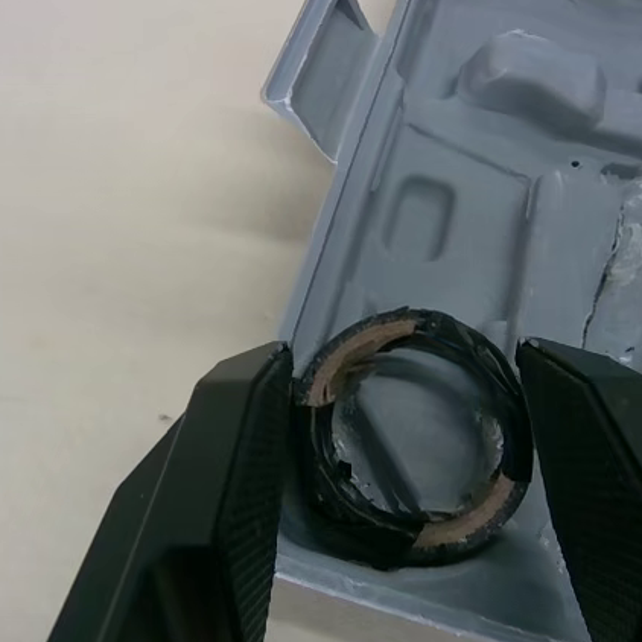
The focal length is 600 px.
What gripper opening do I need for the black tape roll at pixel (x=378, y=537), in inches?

around 1.6 in

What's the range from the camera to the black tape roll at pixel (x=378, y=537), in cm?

around 9.4 cm

